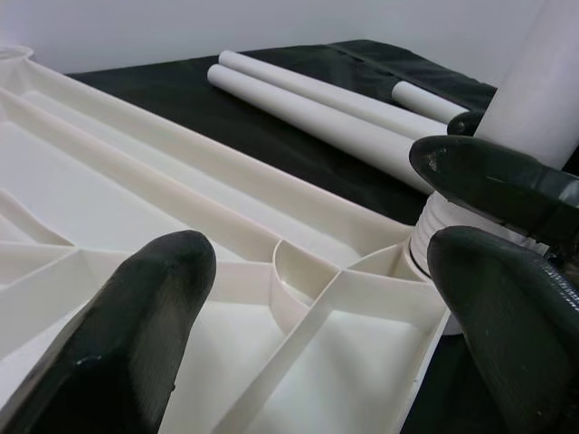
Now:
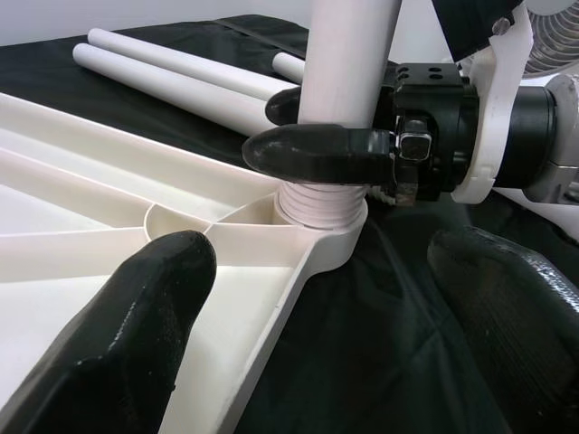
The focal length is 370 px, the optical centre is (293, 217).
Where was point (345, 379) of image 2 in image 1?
out of view
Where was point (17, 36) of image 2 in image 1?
[161, 57]
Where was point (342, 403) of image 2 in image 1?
out of view
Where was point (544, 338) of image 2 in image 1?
on the gripper
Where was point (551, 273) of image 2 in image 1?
on the gripper
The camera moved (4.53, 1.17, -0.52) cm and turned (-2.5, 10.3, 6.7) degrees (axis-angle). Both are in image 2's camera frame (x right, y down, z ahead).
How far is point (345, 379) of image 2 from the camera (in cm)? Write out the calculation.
Same point in image 1: out of view, so can't triangulate
Estimated depth ~ 16.7 cm
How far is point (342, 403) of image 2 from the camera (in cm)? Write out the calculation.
Same point in image 1: out of view, so can't triangulate
Estimated depth ~ 15.9 cm
